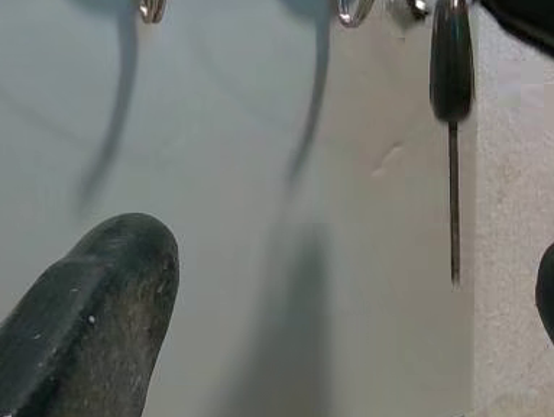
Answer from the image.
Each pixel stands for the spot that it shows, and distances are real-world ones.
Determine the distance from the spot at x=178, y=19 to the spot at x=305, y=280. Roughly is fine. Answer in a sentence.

As the crow flies, the spot at x=178, y=19 to the spot at x=305, y=280 is 90mm.

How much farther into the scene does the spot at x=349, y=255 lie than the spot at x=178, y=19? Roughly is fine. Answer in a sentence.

The camera's distance to the spot at x=349, y=255 is greater than its distance to the spot at x=178, y=19 by 37mm.

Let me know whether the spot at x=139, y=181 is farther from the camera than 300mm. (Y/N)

N

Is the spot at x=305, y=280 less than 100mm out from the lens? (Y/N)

N

